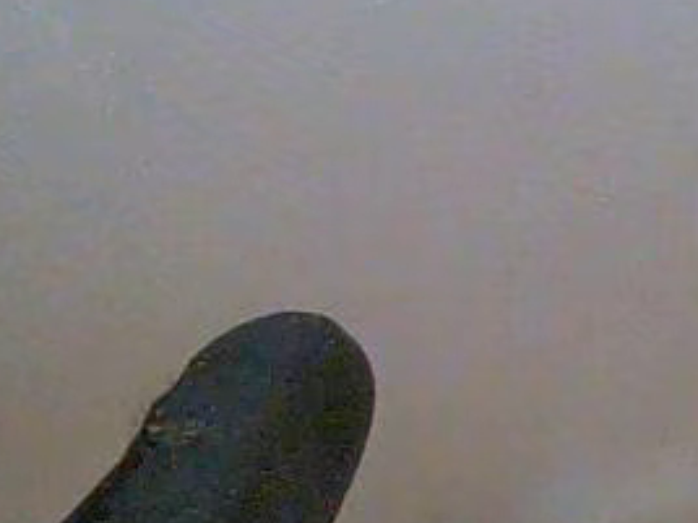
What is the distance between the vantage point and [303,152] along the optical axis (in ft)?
1.149

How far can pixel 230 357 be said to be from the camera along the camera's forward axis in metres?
0.091

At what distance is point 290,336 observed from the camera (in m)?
0.095

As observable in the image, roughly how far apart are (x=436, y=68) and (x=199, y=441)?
275mm

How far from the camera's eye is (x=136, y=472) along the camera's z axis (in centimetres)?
7.5

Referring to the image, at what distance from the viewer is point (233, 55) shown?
314 millimetres

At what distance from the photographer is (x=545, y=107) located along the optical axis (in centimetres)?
36.8

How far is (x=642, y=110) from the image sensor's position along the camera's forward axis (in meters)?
0.384

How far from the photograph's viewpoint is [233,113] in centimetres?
33.0

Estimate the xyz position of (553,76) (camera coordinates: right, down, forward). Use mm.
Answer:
(70, -63, 358)

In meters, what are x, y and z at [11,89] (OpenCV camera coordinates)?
(-0.089, -0.046, 0.302)

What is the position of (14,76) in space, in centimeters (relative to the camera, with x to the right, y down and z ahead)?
(-8.8, -4.9, 29.8)

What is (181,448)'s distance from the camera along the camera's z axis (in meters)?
0.076
